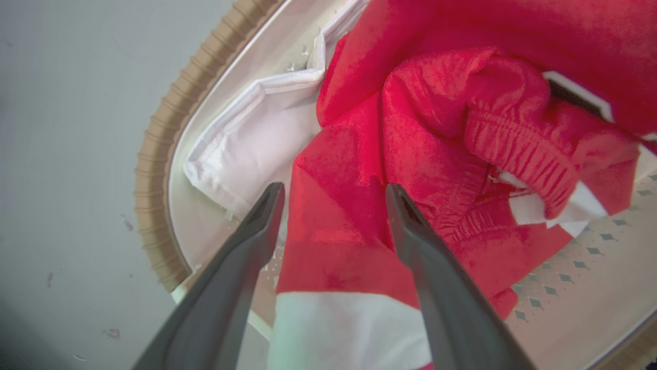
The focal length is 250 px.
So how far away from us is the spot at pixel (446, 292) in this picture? 0.065 meters
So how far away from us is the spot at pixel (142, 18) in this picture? 0.243 meters
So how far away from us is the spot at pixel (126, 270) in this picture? 0.275 meters
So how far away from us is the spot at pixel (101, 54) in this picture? 0.248 meters
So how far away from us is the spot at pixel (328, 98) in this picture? 0.141 meters
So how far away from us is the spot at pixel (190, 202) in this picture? 0.113 meters
